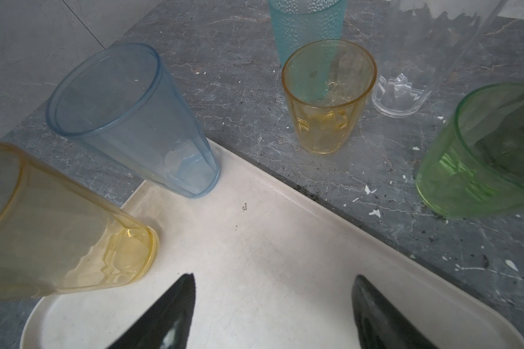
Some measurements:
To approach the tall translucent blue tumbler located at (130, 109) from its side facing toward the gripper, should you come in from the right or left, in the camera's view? right
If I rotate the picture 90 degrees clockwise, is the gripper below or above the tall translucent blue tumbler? below
